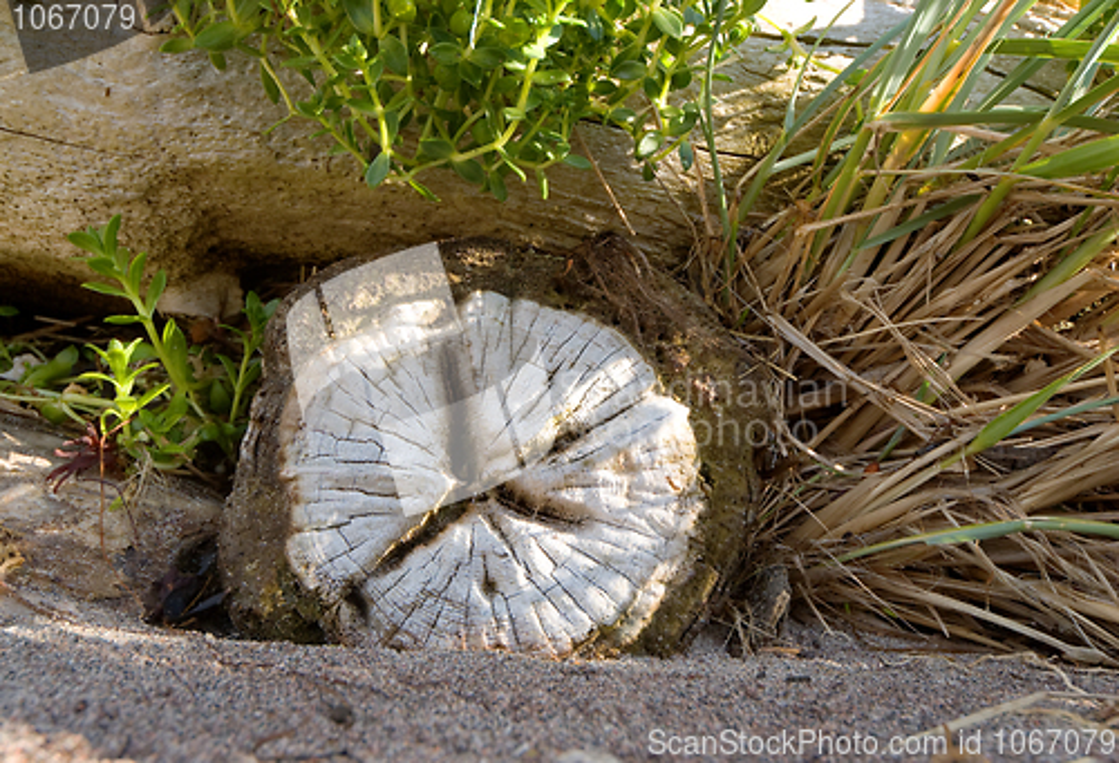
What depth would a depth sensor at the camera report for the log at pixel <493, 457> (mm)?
It's roughly 385 mm from the lens.

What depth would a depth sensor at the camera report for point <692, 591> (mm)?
It's roughly 380 mm from the lens.

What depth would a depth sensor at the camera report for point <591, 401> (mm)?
It's roughly 397 mm from the lens.

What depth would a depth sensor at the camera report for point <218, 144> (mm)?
It's roughly 431 mm from the lens.

